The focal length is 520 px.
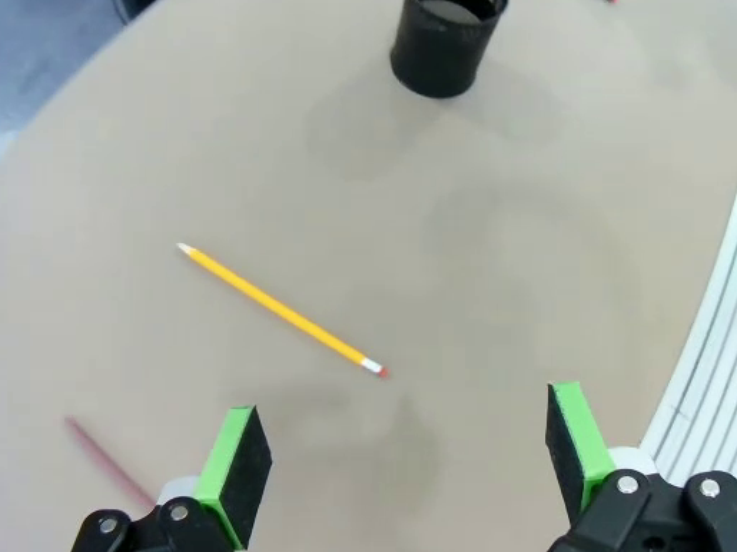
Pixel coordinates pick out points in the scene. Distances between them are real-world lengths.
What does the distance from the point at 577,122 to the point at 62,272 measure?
47.9 cm

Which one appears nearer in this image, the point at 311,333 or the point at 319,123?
the point at 311,333

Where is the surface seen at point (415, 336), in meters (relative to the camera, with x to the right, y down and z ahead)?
(0.035, 0.046, 0.387)

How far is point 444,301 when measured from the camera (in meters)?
0.40

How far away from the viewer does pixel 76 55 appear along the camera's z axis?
149.2 cm

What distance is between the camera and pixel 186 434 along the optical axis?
1.152 ft

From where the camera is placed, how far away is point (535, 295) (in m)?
0.41

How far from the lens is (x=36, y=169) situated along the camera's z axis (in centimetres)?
39.2

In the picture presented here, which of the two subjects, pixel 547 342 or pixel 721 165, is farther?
pixel 721 165

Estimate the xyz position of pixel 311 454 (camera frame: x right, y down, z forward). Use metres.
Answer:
(-0.042, 0.127, 0.356)

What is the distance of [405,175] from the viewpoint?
0.42 meters

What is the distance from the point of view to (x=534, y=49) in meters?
0.47

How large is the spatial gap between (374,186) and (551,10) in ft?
1.00

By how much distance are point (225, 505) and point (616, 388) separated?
0.37 metres

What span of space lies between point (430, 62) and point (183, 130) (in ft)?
0.71

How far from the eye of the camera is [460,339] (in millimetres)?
389

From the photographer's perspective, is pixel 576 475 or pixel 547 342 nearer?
pixel 576 475
